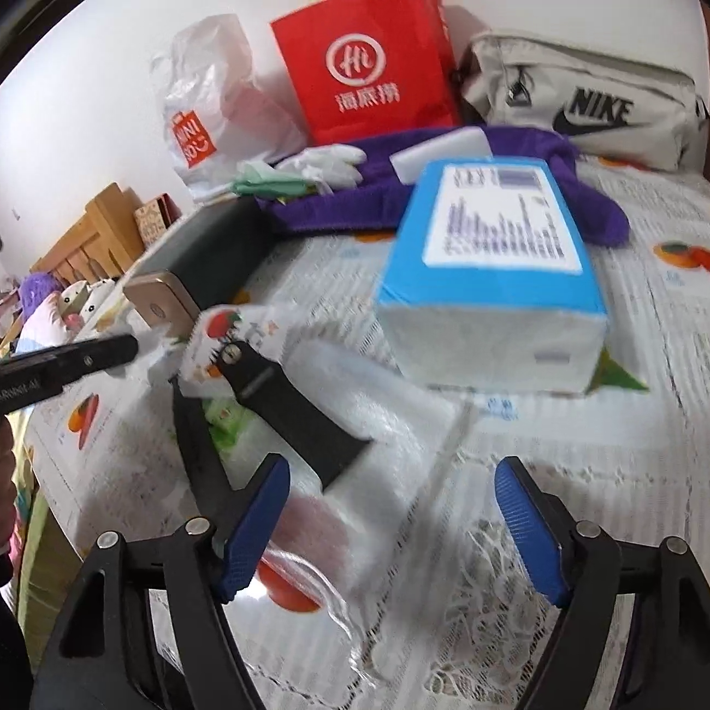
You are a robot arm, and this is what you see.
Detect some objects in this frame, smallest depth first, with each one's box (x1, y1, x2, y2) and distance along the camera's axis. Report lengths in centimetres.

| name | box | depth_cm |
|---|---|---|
| blue and white box | [376, 157, 607, 393] | 11.6 |
| black watch strap | [215, 341, 370, 490] | 15.4 |
| white box | [390, 126, 493, 185] | 23.3 |
| purple cloth | [269, 126, 629, 247] | 23.9 |
| white glove | [276, 144, 366, 194] | 29.5 |

